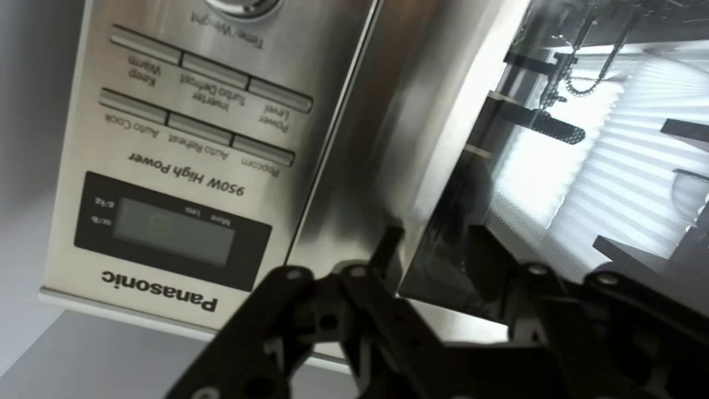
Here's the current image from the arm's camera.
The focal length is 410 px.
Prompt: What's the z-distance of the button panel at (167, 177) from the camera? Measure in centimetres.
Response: Roughly 14.2 centimeters from the viewpoint.

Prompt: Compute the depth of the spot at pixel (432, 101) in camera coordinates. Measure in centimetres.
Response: Close to 14.1 centimeters.

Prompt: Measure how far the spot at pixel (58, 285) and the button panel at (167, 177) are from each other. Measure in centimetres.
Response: About 6.3 centimeters, straight-line.

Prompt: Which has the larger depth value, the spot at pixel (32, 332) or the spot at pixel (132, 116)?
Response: That's the spot at pixel (32, 332).

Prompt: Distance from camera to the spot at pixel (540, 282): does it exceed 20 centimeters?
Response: nope

